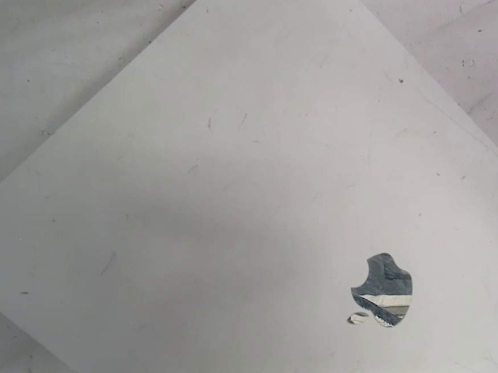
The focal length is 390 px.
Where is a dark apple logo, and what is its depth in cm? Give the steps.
Pixel: (382, 295)
Opposite edges: (366, 311), (402, 269)
Apparent span = sqrt((402 - 366)^2 + (311 - 269)^2) = 55 px
Physical span: about 2.7 cm
Depth = focal length * physical span / apparent span = 390 * 2.7 / 55 = 19.1 cm
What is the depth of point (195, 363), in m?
0.159
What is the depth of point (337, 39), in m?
0.210
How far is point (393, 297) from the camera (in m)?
0.187
